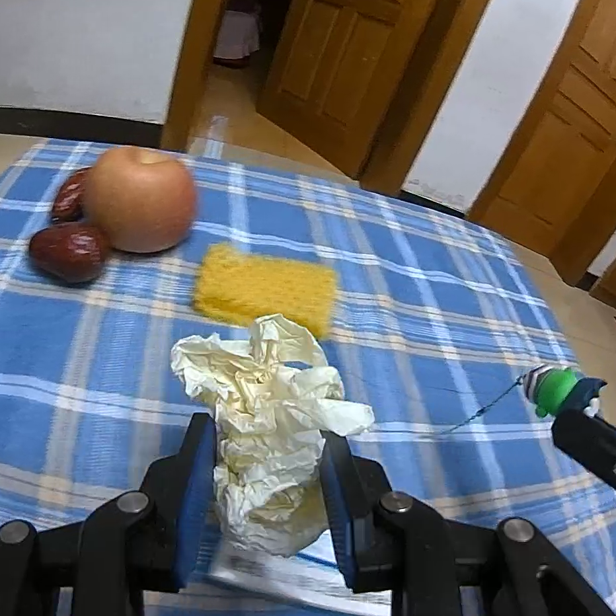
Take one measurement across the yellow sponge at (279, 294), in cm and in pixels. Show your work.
Real size ≈ 8.3 cm
Edge pixels: (197, 276), (332, 306)
Size in pixels = √((332 - 197)² + (306 - 276)²) = 138 px
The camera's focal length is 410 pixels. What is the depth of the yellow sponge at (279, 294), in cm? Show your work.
Depth = focal length × real size / size in pixels = 410 × 8.3 / 138 = 24.7 cm
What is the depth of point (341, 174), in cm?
180.7
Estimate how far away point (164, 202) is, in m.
0.22
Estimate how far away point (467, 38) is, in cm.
106.8
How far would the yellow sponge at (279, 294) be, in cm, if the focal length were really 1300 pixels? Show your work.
Depth = focal length × real size / size in pixels = 1300 × 8.3 / 138 = 78.2 cm
